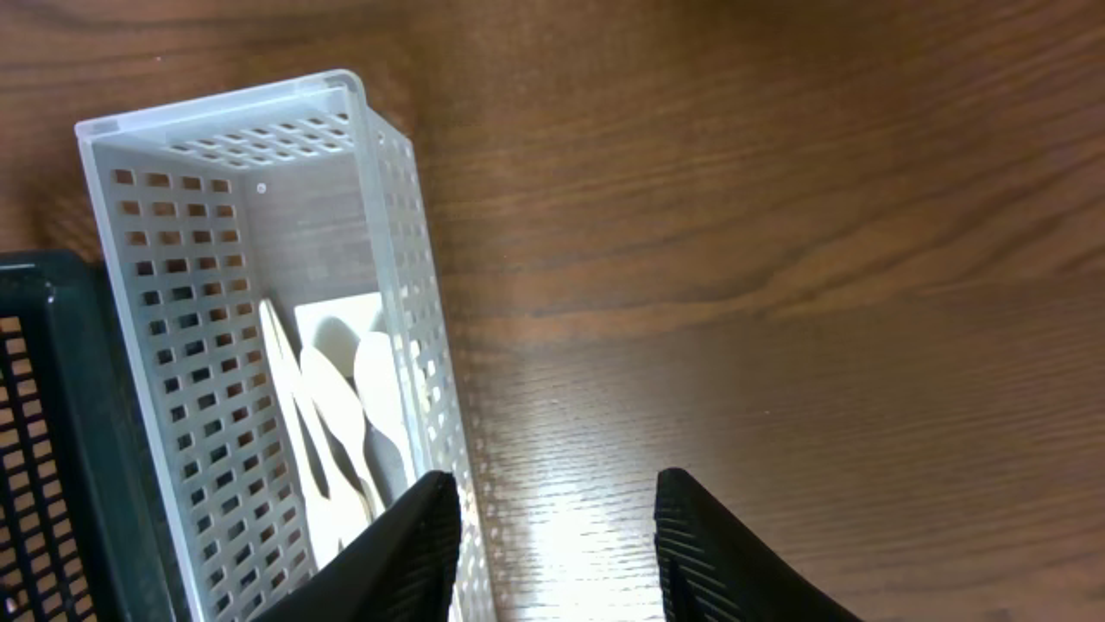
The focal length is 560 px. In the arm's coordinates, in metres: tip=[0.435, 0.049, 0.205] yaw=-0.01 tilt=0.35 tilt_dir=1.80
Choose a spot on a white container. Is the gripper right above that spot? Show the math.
White container: pixel (254, 192)
Going straight down, the gripper lands at: (582, 335)
Error right in the picture ≈ -0.185 m
Error up in the picture ≈ 0.078 m
Picture right, in the arm's axes = (cos(yaw), sin(yaw)) = (cos(-0.01), sin(-0.01)) = (1.000, -0.010)
Picture up, in the arm's axes = (-sin(yaw), cos(yaw)) = (0.010, 1.000)
Move = error right * picture right + error up * picture up = -0.185 * (1.000, -0.010) + 0.078 * (0.010, 1.000) = (-0.184, 0.080) m
Target = tip + move = (0.435, 0.049) + (-0.184, 0.080) = (0.251, 0.129) m
Distance to move = sqrt((-0.184)^2 + 0.080^2) = 0.201 m
Lined up (within 0.02 m)? 0.201 >= 0.02, so no
